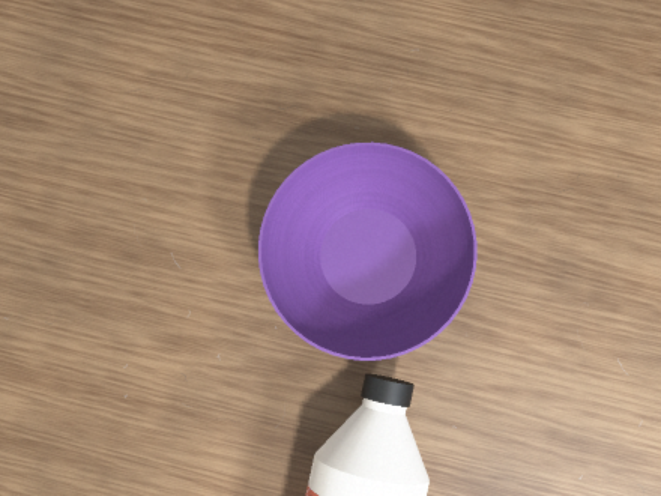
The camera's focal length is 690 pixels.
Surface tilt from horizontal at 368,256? 0 deg
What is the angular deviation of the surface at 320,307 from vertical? 41 deg
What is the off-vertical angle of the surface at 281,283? 29 deg
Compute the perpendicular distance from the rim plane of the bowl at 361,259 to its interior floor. 1.9 in
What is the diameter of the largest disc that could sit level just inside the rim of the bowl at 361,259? 4.9 in
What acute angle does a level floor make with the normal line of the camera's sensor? 83 deg
